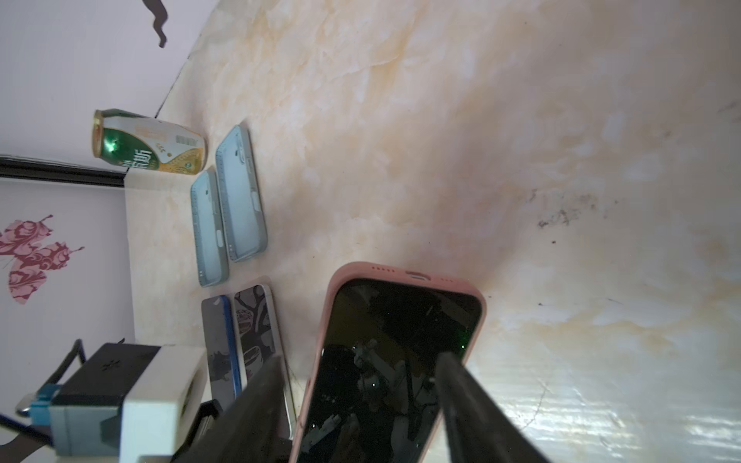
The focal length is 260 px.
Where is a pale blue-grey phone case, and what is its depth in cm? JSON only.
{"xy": [245, 230], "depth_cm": 31.5}
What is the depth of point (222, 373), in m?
0.331
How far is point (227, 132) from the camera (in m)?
0.352
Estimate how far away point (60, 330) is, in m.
0.581
